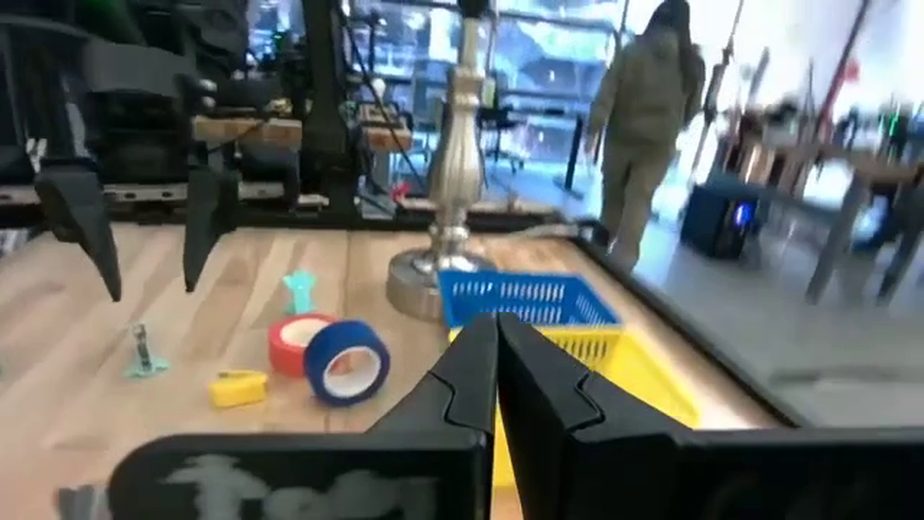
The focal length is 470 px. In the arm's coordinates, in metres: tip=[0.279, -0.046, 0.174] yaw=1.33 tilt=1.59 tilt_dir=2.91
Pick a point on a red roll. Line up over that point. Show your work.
Red roll: pixel (296, 330)
Spot straight below the gripper: below the picture
Offset right in the picture ≈ -0.141 m
Offset up in the picture ≈ 0.267 m
Picture right, in the arm's axes = (cos(yaw), sin(yaw)) = (cos(1.33), sin(1.33)) = (0.238, 0.971)
Picture up, in the arm's axes = (-sin(yaw), cos(yaw)) = (-0.971, 0.238)
Move = offset right · picture right + offset up · picture up = -0.141 · (0.238, 0.971) + 0.267 · (-0.971, 0.238) = (-0.293, -0.073) m
Target = tip + move = (0.279, -0.046) + (-0.293, -0.073) = (-0.014, -0.119) m
Distance to move = √((-0.293)² + (-0.073)²) = 0.302 m
Lined up before the move (within 0.02 m)? 0.302 ≥ 0.02, so no
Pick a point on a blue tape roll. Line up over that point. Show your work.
Blue tape roll: pixel (348, 337)
Spot straight below the gripper: below the picture
Offset right in the picture ≈ -0.082 m
Offset up in the picture ≈ 0.202 m
Picture right, in the arm's axes = (cos(yaw), sin(yaw)) = (cos(1.33), sin(1.33)) = (0.238, 0.971)
Picture up, in the arm's axes = (-sin(yaw), cos(yaw)) = (-0.971, 0.238)
Move = offset right · picture right + offset up · picture up = -0.082 · (0.238, 0.971) + 0.202 · (-0.971, 0.238) = (-0.216, -0.032) m
Target = tip + move = (0.279, -0.046) + (-0.216, -0.032) = (0.063, -0.078) m
Distance to move = √((-0.216)² + (-0.032)²) = 0.218 m
Lined up before the move (within 0.02 m)? 0.218 ≥ 0.02, so no
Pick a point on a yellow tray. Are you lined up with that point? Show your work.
Yellow tray: pixel (608, 348)
Spot straight below the gripper: below the picture
Offset right in the picture ≈ 0.124 m
Offset up in the picture ≈ 0.247 m
Picture right, in the arm's axes = (cos(yaw), sin(yaw)) = (cos(1.33), sin(1.33)) = (0.238, 0.971)
Picture up, in the arm's axes = (-sin(yaw), cos(yaw)) = (-0.971, 0.238)
Move = offset right · picture right + offset up · picture up = 0.124 · (0.238, 0.971) + 0.247 · (-0.971, 0.238) = (-0.210, 0.179) m
Target = tip + move = (0.279, -0.046) + (-0.210, 0.179) = (0.069, 0.133) m
Distance to move = √((-0.210)² + 0.179²) = 0.276 m
Lined up (within 0.02 m)? 0.276 ≥ 0.02, so no
